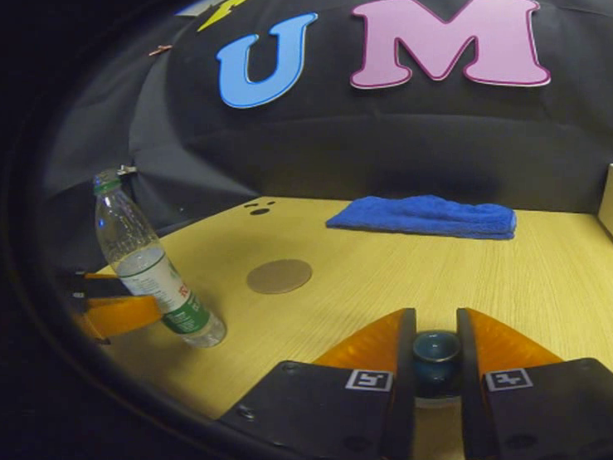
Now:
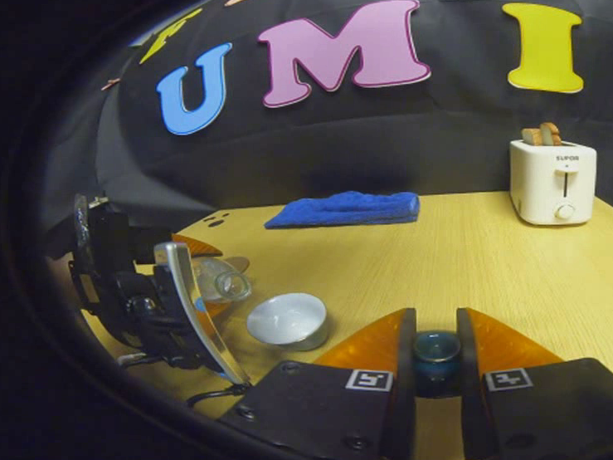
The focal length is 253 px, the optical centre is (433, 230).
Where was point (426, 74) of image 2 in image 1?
[546, 79]
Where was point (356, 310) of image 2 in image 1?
hidden
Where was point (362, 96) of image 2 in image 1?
[470, 92]
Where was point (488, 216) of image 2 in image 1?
[587, 240]
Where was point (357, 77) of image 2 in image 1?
[469, 70]
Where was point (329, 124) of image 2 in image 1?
[424, 116]
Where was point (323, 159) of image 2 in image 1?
[409, 154]
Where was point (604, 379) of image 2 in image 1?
on the gripper
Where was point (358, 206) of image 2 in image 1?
[451, 214]
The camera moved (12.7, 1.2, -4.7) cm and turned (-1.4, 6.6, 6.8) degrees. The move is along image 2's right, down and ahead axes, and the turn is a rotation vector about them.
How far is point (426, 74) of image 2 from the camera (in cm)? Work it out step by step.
Same point in image 1: (546, 79)
Lens distortion: too large to triangulate
Depth ~ 38.7 cm
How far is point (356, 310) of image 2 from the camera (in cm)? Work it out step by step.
Same point in image 1: hidden, so can't triangulate
Depth ~ 24.6 cm
